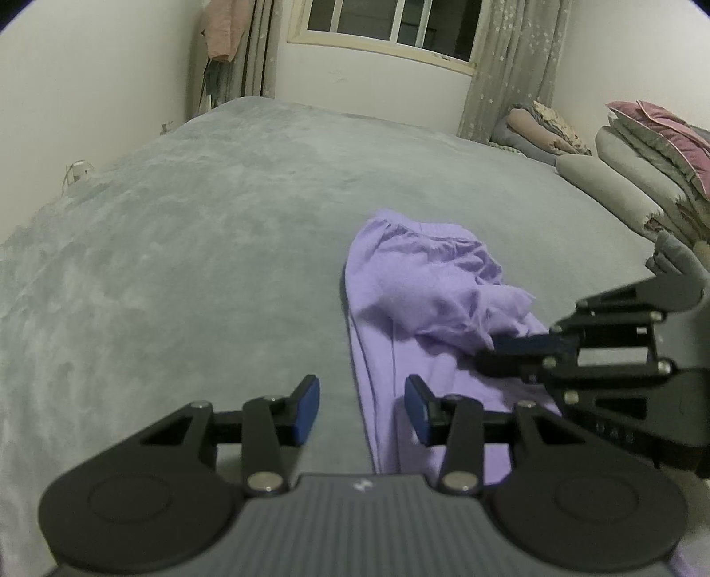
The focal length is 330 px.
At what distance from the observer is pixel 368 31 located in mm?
1851

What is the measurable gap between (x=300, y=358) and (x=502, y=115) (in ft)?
8.550

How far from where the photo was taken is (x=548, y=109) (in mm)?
1757

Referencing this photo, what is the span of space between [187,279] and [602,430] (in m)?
0.264

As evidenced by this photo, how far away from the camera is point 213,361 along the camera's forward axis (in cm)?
16.9

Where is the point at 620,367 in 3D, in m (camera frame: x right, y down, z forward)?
(0.117, 0.029, 0.115)

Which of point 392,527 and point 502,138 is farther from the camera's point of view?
point 502,138

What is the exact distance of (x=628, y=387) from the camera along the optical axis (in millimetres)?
108

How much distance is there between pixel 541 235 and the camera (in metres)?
0.453

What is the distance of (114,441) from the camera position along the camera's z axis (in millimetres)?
113

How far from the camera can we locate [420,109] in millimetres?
2160

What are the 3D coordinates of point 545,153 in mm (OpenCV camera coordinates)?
(1142, -952, 1691)

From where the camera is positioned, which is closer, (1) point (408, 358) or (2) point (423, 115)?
(1) point (408, 358)

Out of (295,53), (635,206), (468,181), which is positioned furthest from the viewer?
(295,53)

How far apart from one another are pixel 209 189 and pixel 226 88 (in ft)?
6.809

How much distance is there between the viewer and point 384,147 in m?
0.714

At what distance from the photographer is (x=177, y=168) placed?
390 millimetres

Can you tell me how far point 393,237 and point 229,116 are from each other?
2.774 ft

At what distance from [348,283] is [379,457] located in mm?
130

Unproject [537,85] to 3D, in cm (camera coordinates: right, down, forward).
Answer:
(137.6, -174.4, 192.4)

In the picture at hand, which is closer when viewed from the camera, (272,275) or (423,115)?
(272,275)

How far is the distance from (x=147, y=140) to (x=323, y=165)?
171.3 cm

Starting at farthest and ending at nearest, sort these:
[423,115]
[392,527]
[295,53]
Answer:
[423,115] → [295,53] → [392,527]
